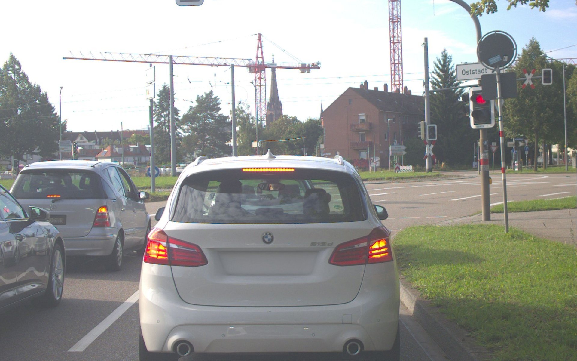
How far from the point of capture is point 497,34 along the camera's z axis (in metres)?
17.7

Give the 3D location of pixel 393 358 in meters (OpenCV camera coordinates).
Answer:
(0.70, 1.17, 6.70)

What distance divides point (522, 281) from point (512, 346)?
3.79 meters

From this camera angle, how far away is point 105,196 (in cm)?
1419

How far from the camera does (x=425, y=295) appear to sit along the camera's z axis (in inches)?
424

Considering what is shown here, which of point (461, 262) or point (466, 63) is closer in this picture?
point (461, 262)

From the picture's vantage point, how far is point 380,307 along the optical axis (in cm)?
651

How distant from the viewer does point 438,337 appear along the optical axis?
8961 mm

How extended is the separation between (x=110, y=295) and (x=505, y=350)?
19.2 feet

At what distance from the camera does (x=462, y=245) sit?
1551 cm

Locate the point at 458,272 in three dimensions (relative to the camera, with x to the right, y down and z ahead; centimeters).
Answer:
(202, 112, 1212)

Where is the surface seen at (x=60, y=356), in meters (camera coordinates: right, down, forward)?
(-1.80, 1.42, 8.18)

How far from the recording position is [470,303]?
984 centimetres

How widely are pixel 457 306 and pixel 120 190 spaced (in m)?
6.22

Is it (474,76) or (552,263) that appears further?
(474,76)

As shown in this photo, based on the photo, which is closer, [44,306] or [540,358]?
[540,358]

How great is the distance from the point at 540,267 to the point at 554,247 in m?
2.87

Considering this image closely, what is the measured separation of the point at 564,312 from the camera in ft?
28.4

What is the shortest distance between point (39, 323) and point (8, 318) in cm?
29

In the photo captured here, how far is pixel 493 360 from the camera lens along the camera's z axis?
7.19m

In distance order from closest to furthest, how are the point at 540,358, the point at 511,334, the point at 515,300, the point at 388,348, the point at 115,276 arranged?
the point at 388,348
the point at 540,358
the point at 511,334
the point at 515,300
the point at 115,276

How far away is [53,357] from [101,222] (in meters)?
5.99

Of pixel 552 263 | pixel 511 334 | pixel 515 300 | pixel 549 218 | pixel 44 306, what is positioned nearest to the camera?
pixel 511 334
